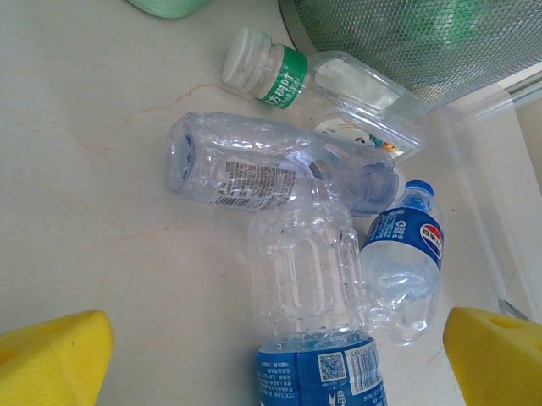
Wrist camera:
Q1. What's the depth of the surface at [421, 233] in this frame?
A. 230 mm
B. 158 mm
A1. A. 230 mm

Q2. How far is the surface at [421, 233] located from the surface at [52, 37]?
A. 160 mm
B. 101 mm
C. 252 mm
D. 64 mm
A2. C. 252 mm

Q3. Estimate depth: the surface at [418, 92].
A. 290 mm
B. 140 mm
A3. A. 290 mm

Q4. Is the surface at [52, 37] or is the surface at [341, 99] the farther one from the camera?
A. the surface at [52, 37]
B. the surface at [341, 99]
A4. B. the surface at [341, 99]

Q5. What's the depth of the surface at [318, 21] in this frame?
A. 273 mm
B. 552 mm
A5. A. 273 mm

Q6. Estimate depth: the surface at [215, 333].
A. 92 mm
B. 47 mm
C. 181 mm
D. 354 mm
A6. C. 181 mm

